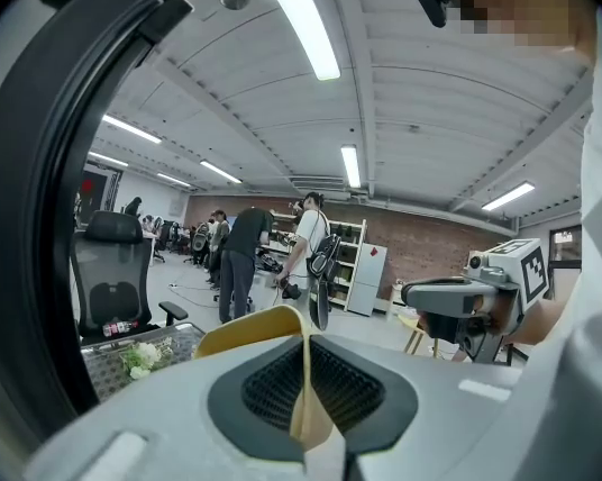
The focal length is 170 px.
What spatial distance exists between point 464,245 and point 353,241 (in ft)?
9.71

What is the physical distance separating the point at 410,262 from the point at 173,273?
5573 millimetres

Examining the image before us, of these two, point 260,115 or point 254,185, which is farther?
point 254,185

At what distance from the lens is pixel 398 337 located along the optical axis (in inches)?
95.23

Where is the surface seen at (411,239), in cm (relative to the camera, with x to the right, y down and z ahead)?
(267.9, -4.7, 367.4)

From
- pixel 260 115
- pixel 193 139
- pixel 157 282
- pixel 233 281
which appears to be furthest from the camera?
pixel 193 139

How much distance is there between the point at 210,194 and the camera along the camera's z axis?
18.439 feet

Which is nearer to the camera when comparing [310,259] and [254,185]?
[310,259]

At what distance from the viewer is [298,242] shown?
1481 mm

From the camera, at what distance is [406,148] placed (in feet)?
7.27

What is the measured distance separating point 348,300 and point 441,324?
11.867 ft

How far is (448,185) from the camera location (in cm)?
269.2

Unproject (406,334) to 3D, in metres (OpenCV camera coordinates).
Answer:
(1.943, 1.714, 2.545)

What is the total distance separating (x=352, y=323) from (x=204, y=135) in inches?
182.60

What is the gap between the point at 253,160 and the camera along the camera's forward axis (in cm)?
372.7

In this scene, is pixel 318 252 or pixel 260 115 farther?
pixel 260 115

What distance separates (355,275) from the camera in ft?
11.52

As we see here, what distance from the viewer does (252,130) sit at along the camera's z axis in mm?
2669

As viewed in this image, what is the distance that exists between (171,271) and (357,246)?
14.287 feet

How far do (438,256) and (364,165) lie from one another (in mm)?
2830

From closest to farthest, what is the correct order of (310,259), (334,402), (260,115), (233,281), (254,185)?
(334,402) < (310,259) < (233,281) < (260,115) < (254,185)

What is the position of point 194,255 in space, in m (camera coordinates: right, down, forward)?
(-3.012, 0.394, 4.372)

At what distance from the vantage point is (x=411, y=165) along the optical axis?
2584 millimetres
